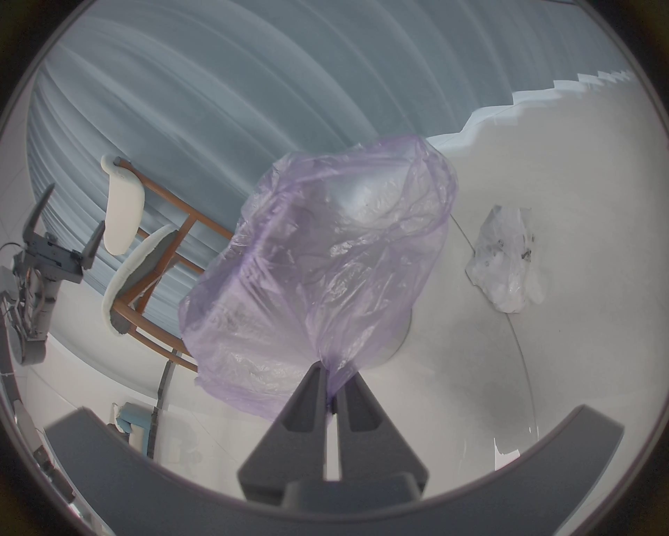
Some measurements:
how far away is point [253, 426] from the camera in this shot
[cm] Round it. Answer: 35 centimeters
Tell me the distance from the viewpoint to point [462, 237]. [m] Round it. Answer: 0.26 meters
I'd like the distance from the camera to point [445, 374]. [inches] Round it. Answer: 7 inches
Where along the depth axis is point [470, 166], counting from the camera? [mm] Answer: 309 millimeters
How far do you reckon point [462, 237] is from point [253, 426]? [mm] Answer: 622 millimeters
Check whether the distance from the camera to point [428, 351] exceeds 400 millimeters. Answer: No
